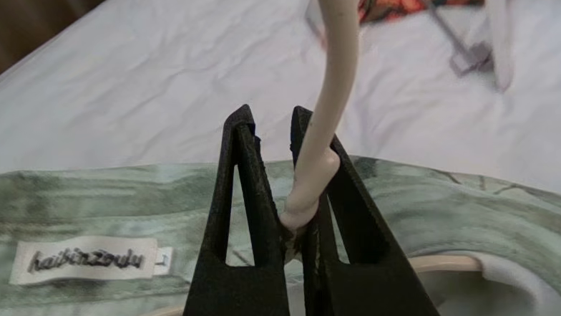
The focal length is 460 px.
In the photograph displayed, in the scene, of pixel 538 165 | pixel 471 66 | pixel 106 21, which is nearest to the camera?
pixel 538 165

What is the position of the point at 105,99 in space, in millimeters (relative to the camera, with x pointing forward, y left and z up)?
(694, 274, 92)

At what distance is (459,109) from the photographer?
0.59m

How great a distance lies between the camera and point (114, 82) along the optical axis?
71.2 cm

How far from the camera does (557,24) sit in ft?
2.13

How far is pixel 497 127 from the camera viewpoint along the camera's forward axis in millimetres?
571

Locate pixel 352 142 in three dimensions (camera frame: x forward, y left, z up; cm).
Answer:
(58.8, -8.9, 2.1)

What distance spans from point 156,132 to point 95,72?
19.8 cm

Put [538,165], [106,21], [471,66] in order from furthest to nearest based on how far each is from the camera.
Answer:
[106,21]
[471,66]
[538,165]

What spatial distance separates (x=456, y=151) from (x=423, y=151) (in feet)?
0.12

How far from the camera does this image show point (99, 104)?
691mm

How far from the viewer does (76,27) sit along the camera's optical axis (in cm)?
82.3

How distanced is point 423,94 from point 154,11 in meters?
0.48

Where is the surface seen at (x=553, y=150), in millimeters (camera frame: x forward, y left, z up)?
(543, -308, 9)

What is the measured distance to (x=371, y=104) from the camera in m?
0.62

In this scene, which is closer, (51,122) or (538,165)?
(538,165)

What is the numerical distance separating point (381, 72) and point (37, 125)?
1.720 feet

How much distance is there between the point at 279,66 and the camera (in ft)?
2.23

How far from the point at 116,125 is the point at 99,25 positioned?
265 millimetres

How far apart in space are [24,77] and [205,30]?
329 millimetres

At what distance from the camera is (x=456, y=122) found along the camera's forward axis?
583 mm
